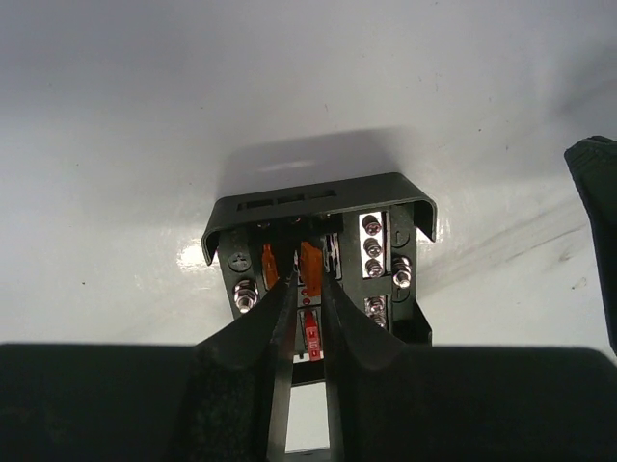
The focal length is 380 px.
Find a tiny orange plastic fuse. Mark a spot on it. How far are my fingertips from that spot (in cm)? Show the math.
Where the fingertips would meet: at (292, 278), depth ≈ 15.0 cm
Tiny orange plastic fuse: at (311, 260), depth ≈ 15.3 cm
Ahead = object depth − fingertip depth = 15.3 − 15.0 = 0.3 cm
Right of the fingertips ≈ 0.8 cm
Down from the fingertips ≈ -0.7 cm
Total distance = √(ahead² + right² + down²) = √(0.3² + 0.8² + (-0.7)²) = 1.1 cm
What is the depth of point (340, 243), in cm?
15.8
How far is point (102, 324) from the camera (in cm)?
19.1
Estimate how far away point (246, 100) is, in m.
0.149
